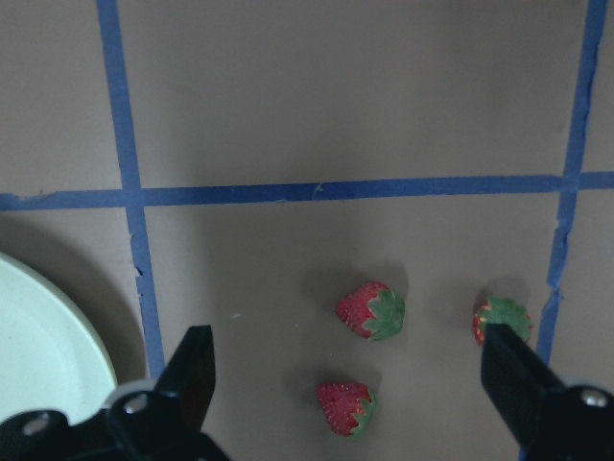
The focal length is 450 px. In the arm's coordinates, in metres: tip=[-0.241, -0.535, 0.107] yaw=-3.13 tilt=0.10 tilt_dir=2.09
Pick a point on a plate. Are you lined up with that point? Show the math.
Plate: pixel (56, 367)
Spot straight below the gripper: (330, 249)
Error right in the image ≈ -0.160 m
Error up in the image ≈ -0.064 m
Image right, in the arm's axes = (cos(yaw), sin(yaw)) = (cos(-3.13), sin(-3.13)) = (-1.000, -0.012)
Image up, in the arm's axes = (-sin(yaw), cos(yaw)) = (0.012, -1.000)
Move = error right × image right + error up × image up = -0.160 × (-1.000, -0.012) + (-0.064) × (0.012, -1.000) = (0.159, 0.066) m
New position = tip + move = (-0.241, -0.535) + (0.159, 0.066) = (-0.082, -0.469) m
Distance to move = √(0.159² + 0.066²) = 0.172 m
Lined up (within 0.02 m)? 0.172 ≥ 0.02, so no
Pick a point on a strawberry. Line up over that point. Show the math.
Strawberry: pixel (348, 402)
Spot straight below the gripper: (330, 249)
Error right in the image ≈ 0.008 m
Error up in the image ≈ -0.086 m
Image right, in the arm's axes = (cos(yaw), sin(yaw)) = (cos(-3.13), sin(-3.13)) = (-1.000, -0.012)
Image up, in the arm's axes = (-sin(yaw), cos(yaw)) = (0.012, -1.000)
Move = error right × image right + error up × image up = 0.008 × (-1.000, -0.012) + (-0.086) × (0.012, -1.000) = (-0.009, 0.086) m
New position = tip + move = (-0.241, -0.535) + (-0.009, 0.086) = (-0.250, -0.449) m
Distance to move = √((-0.009)² + 0.086²) = 0.086 m
Lined up already (within 0.02 m)? 0.086 ≥ 0.02, so no
